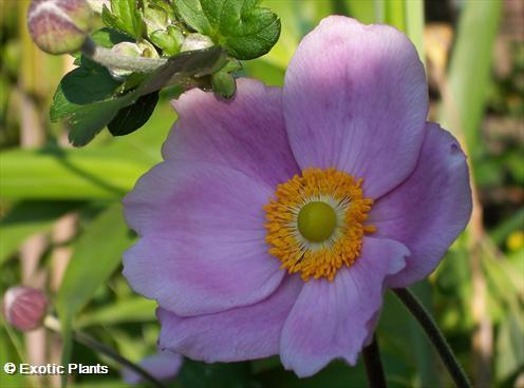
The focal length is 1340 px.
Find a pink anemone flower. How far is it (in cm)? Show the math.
Position in the image: (298, 206)
Endpoints: (162, 345), (425, 76)
Size in the image = √((425 - 162)² + (345 - 76)²) = 376 px
True size ≈ 7.3 cm
Depth = focal length · true size / size in the image = 1340 · 7.3 / 376 = 26.0 cm
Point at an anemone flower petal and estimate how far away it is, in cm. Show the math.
Position in the image: (357, 102)
Endpoints: (334, 16), (380, 193)
Size in the image = √((380 - 334)² + (193 - 16)²) = 183 px
True size ≈ 3.5 cm
Depth = focal length · true size / size in the image = 1340 · 3.5 / 183 = 25.6 cm
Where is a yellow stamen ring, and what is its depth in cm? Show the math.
Position in the image: (318, 222)
Endpoints: (291, 272), (344, 173)
Size in the image = √((344 - 291)² + (272 - 173)²) = 112 px
True size ≈ 2.3 cm
Depth = focal length · true size / size in the image = 1340 · 2.3 / 112 = 27.5 cm
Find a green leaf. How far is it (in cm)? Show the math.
Position in the image: (99, 92)
Endpoints: (51, 117), (224, 54)
Size in the image = √((224 - 51)² + (117 - 54)²) = 184 px
True size ≈ 3.2 cm
Depth = focal length · true size / size in the image = 1340 · 3.2 / 184 = 23.3 cm
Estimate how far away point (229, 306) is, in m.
0.253
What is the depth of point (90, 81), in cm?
24.3
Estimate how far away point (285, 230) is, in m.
0.271
